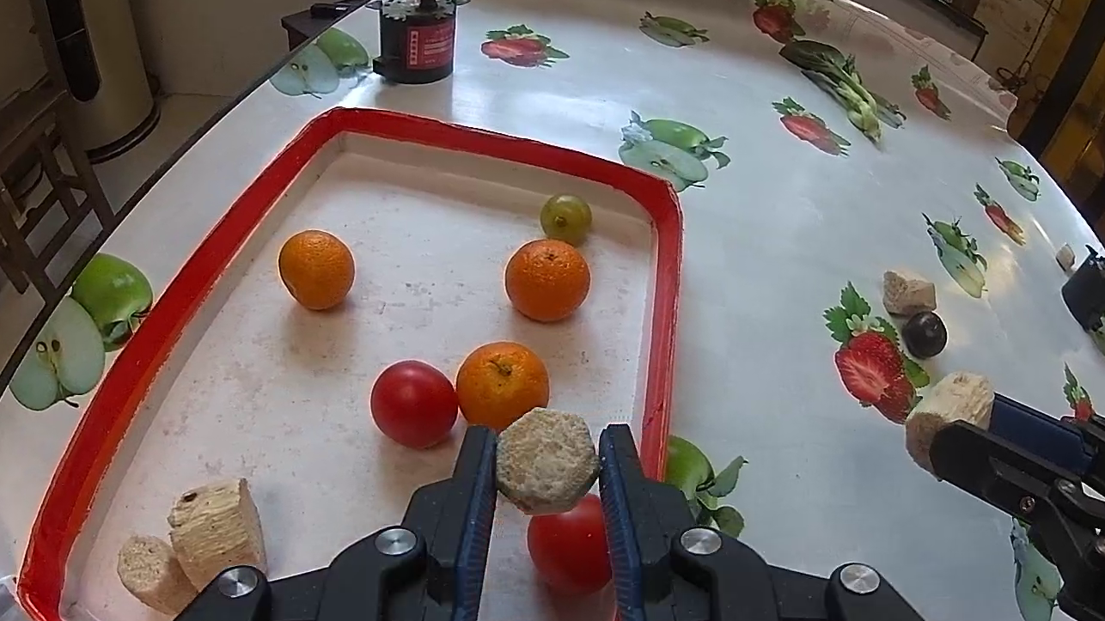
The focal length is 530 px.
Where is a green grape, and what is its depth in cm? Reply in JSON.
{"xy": [566, 216], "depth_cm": 25.5}
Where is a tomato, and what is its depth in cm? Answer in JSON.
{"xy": [570, 544], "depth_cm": 15.1}
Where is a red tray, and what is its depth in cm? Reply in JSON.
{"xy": [663, 291], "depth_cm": 23.9}
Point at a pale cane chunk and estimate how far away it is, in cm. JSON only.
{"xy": [547, 460], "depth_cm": 11.3}
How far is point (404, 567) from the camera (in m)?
0.07
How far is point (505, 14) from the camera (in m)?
0.48
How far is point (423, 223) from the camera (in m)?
0.27
